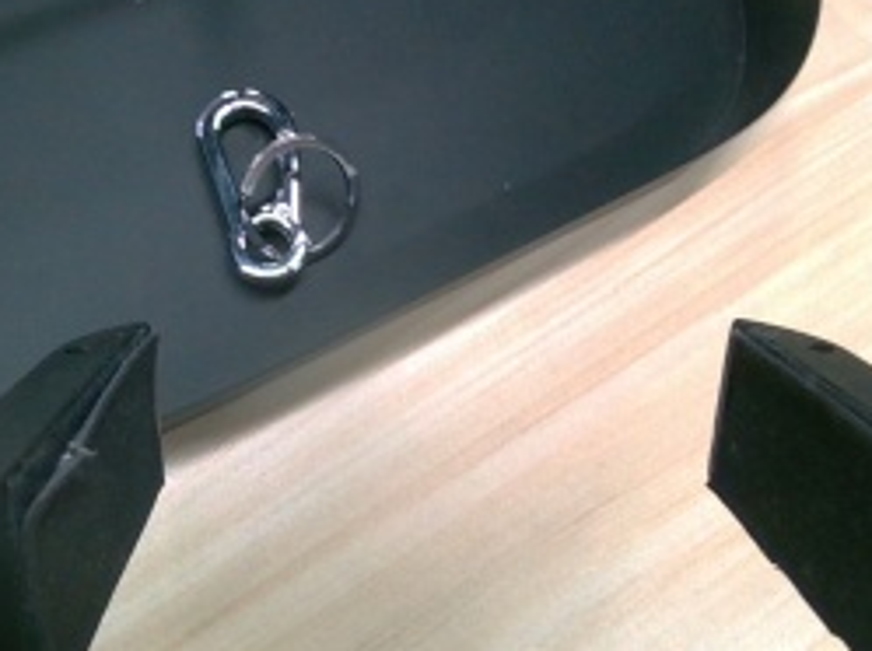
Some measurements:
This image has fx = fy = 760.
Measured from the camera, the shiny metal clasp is 18.2 centimeters away.
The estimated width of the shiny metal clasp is 3.4 centimeters.
